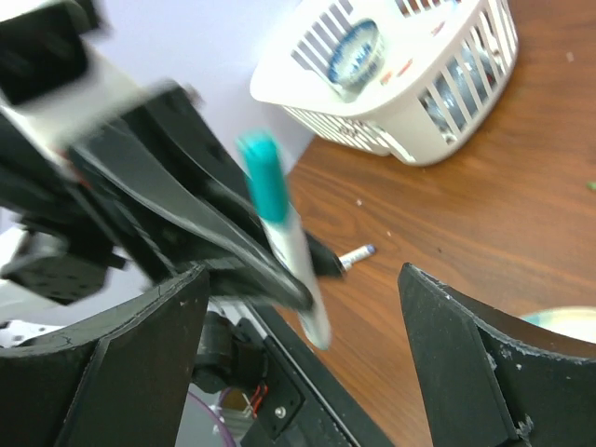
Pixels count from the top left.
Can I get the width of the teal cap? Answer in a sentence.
A gripper closing on the teal cap needs an opening of about 1.2 cm.
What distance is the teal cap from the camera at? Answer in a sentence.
The camera is separated from the teal cap by 11.8 cm.
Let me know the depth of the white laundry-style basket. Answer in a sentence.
The range from the camera to the white laundry-style basket is 41.7 cm.
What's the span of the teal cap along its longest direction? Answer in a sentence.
The estimate for the length of the teal cap is 3.1 cm.
